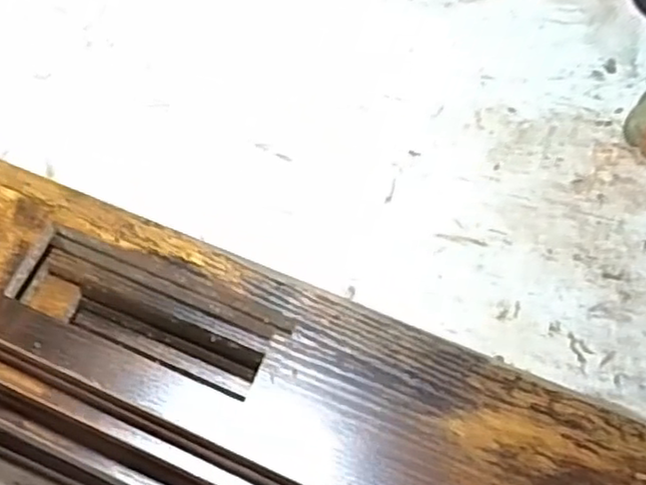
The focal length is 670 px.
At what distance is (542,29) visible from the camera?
0.743m

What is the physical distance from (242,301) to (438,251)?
1.032 ft

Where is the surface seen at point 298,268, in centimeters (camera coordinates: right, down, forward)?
(-2.5, 2.2, 56.7)

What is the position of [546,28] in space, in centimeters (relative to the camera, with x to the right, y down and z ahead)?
(20.7, -20.8, 74.6)

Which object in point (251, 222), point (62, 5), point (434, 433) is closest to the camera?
point (434, 433)

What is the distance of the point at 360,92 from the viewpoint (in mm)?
653

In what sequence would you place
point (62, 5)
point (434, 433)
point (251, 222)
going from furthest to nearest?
1. point (62, 5)
2. point (251, 222)
3. point (434, 433)

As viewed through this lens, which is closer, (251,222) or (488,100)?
(251,222)

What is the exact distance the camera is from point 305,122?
62.7 centimetres

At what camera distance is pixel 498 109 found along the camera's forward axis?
2.222 ft

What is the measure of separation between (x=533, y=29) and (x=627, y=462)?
1.761ft

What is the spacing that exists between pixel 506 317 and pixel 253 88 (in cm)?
29.8

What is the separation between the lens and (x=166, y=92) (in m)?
0.624

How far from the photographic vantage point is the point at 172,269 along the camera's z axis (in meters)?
0.305

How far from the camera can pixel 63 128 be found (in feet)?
1.935

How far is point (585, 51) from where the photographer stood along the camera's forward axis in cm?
74.1

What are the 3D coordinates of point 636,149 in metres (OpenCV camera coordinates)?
(0.265, -0.080, 0.684)

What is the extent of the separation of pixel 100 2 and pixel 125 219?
1.486 feet

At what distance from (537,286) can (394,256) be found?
11.3cm

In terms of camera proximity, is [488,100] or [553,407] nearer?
[553,407]

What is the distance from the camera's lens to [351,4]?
0.722 metres

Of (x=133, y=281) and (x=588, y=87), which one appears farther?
(x=588, y=87)

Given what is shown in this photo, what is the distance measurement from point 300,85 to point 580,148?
0.834 feet
